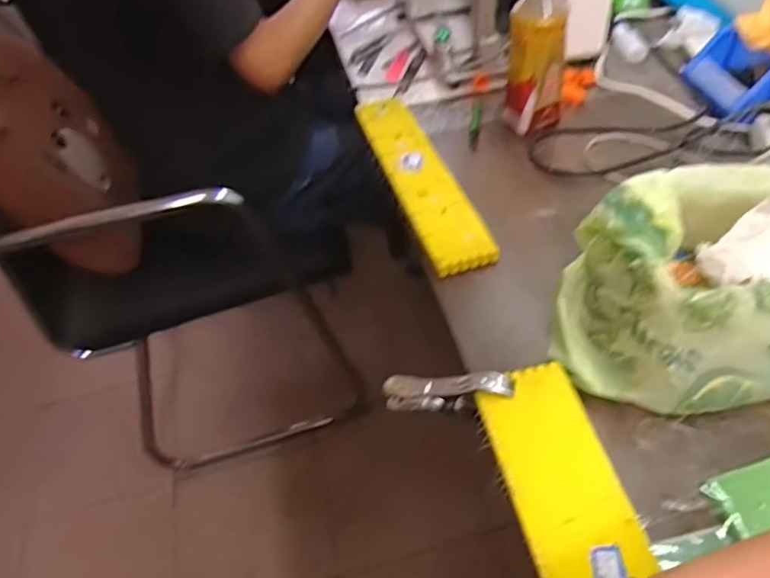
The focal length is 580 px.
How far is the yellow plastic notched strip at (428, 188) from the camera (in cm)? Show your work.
Opposite edges: (377, 100), (471, 271)
Physical size ≈ 23.8 cm
Size in the image = √((471 - 377)² + (271 - 100)²) = 195 px
Depth = focal length · physical size / size in the image = 580 · 23.8 / 195 = 70.8 cm
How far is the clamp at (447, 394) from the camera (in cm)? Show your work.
Opposite edges: (382, 394), (513, 389)
Physical size ≈ 11.9 cm
Size in the image = √((513 - 382)² + (394 - 389)²) = 131 px
Depth = focal length · physical size / size in the image = 580 · 11.9 / 131 = 52.7 cm
